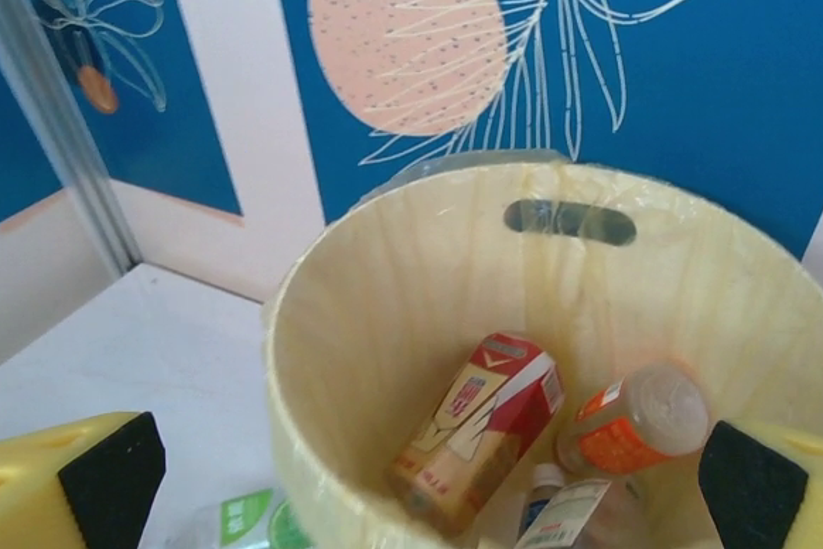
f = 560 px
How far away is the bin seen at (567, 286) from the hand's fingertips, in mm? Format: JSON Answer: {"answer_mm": 330}
